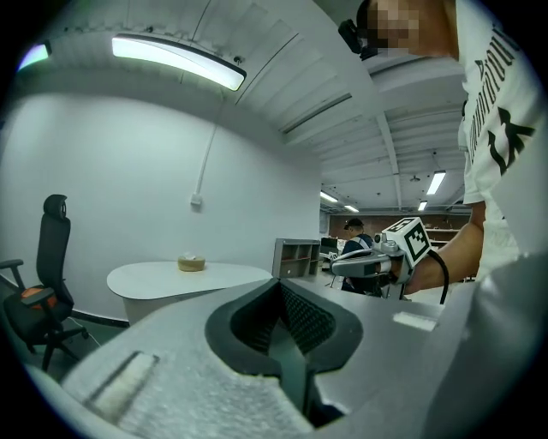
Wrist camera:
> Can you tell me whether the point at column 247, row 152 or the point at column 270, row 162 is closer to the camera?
The point at column 247, row 152
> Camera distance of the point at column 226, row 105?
1.21m
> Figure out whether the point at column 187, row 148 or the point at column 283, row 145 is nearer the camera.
The point at column 187, row 148
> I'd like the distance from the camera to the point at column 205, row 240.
1.16m
